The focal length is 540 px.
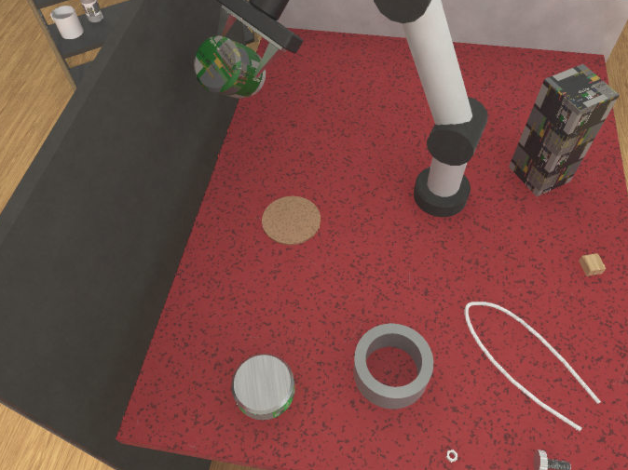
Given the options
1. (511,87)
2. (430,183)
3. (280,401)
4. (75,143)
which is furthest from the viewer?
(511,87)

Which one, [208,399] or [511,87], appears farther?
[511,87]

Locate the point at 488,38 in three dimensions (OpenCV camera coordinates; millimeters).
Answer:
(369, -415, 1152)

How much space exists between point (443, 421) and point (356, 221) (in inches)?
13.77

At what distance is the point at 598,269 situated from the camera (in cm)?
83.1

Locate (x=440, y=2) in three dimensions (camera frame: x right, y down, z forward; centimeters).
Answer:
(15.4, -28.4, 66.7)

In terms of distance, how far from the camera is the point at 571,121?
2.598 feet

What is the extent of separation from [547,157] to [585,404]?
380 millimetres

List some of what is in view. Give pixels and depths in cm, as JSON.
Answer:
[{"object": "jar", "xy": [227, 68], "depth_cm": 85.4}, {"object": "can", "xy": [263, 386], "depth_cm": 72.5}, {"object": "coaster", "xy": [291, 220], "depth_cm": 91.7}, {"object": "bolt", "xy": [547, 463], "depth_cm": 66.7}]

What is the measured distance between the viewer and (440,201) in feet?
2.922

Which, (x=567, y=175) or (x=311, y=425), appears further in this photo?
(x=567, y=175)

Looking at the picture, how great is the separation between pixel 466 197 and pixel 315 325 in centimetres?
32.9

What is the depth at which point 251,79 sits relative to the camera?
2.929ft

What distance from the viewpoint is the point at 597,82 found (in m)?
0.801

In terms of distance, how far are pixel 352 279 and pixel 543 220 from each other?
1.119ft

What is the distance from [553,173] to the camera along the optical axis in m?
0.892

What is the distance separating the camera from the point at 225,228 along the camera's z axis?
0.916 m

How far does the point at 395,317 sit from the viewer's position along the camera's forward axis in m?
0.814
